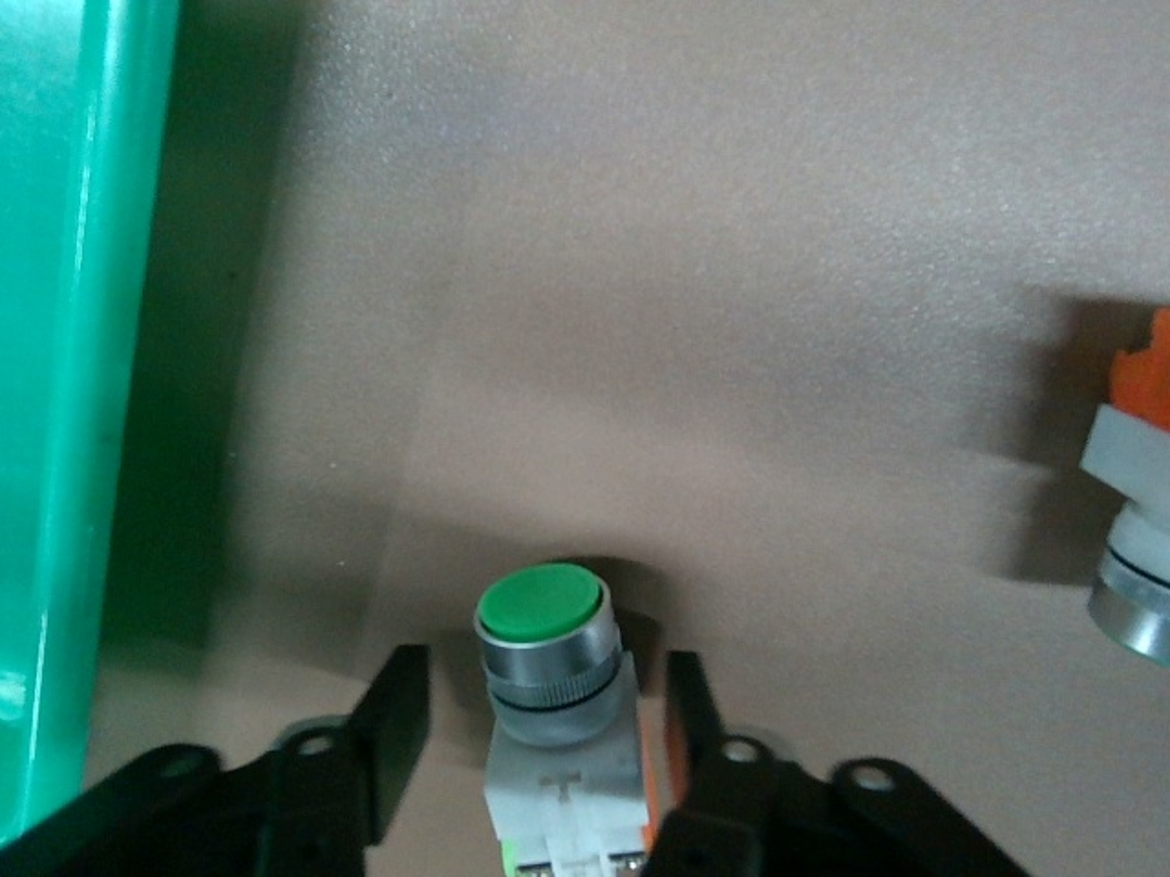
1. Can the hand, opened 0.49 inches, get around the green button? (yes/no)
no
2. What's the depth to the green tray in inches?
4
3. Say the depth of the green button. I need it in inches.
5
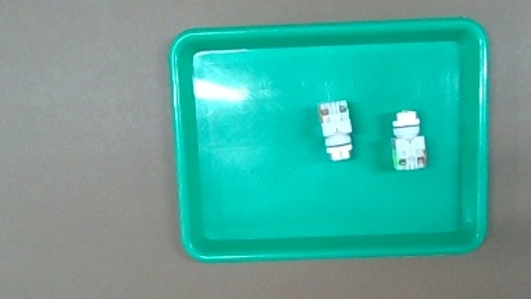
4. Can the hand, opened 9.1 inches, get around the green tray? (yes/no)
no
5. What's the depth to the green tray in inches?
24
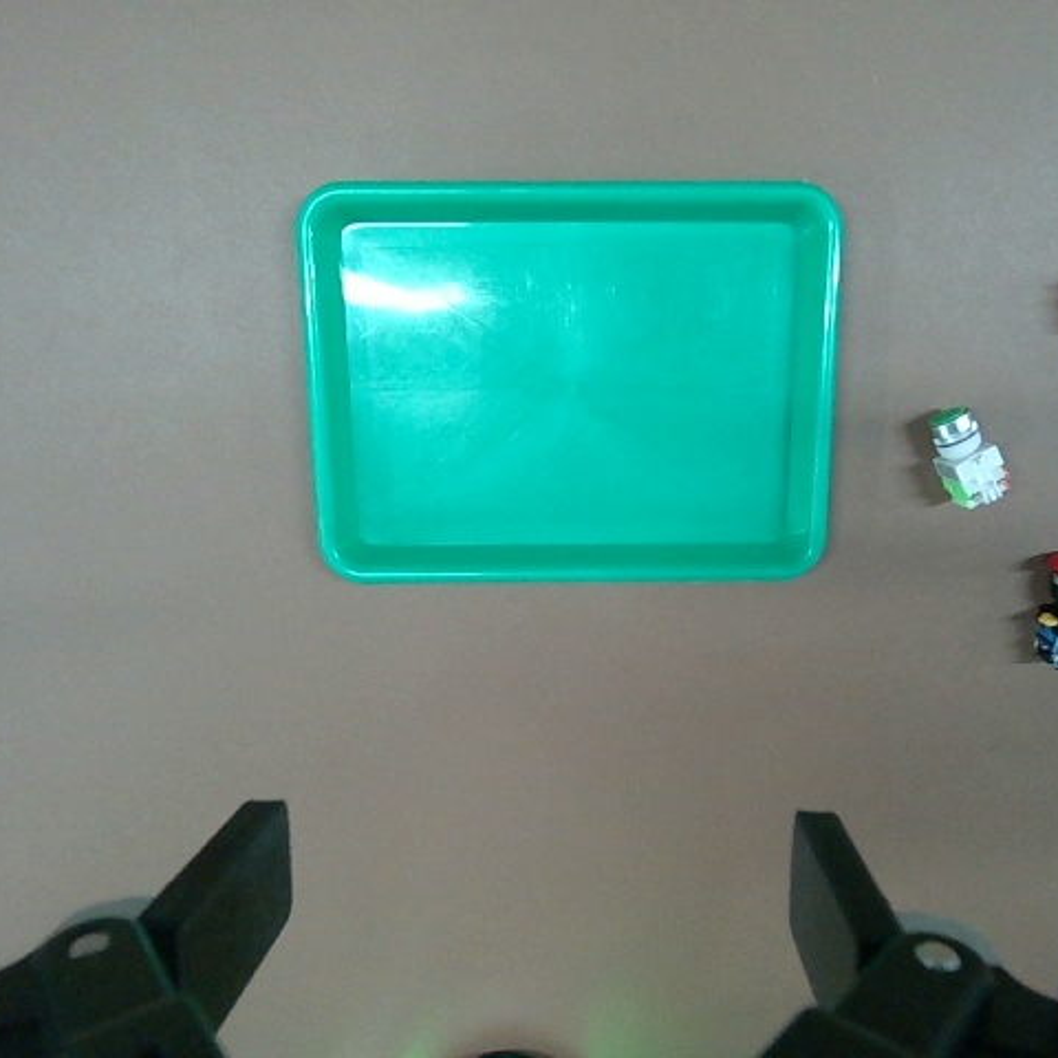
6. What's the depth to the green tray in inches?
22
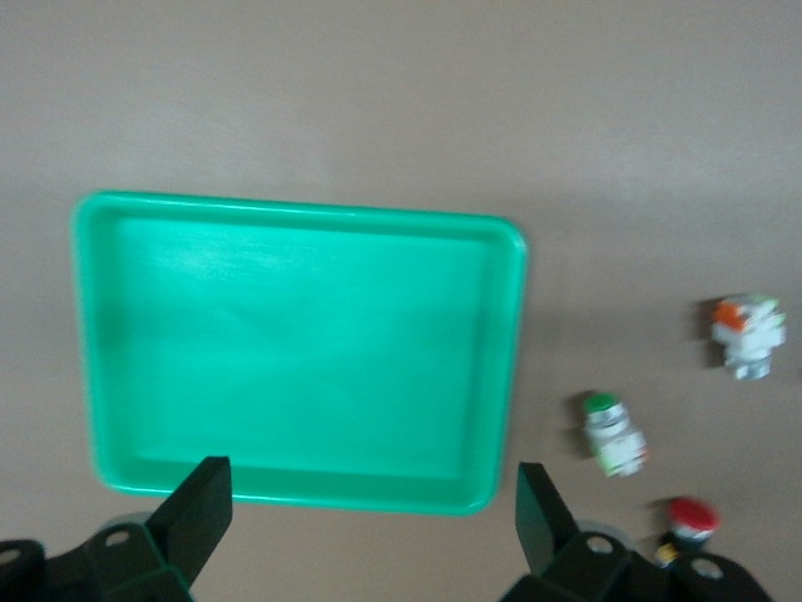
7. What's the depth to the green tray in inches?
16
